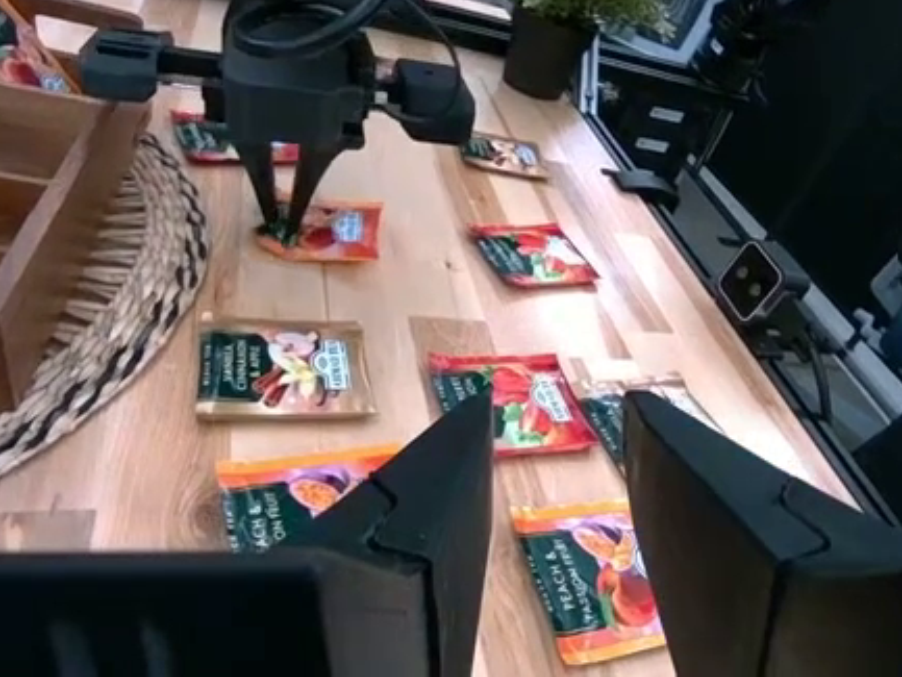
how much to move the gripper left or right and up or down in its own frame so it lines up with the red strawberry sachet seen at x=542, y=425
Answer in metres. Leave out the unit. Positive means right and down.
(+0.009, +0.113)
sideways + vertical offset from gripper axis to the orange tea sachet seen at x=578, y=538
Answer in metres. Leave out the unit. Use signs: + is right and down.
(+0.022, +0.137)
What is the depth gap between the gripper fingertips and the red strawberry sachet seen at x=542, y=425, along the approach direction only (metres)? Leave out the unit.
0.197
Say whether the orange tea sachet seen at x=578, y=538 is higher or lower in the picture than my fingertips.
Lower.
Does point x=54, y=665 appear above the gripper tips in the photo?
No.
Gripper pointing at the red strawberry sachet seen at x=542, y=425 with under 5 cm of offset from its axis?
No.
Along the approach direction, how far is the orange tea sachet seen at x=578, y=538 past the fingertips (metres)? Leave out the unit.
0.143
